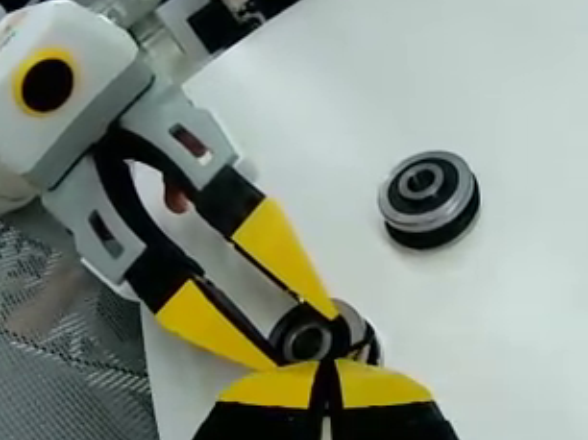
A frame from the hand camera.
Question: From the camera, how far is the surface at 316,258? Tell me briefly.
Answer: Close to 0.196m.

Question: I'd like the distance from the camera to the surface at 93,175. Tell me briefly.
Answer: I'd estimate 0.164m.

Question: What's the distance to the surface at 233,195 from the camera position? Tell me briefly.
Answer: That's 0.151m.

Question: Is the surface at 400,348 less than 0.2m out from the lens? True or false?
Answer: true

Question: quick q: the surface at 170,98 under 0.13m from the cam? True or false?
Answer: false

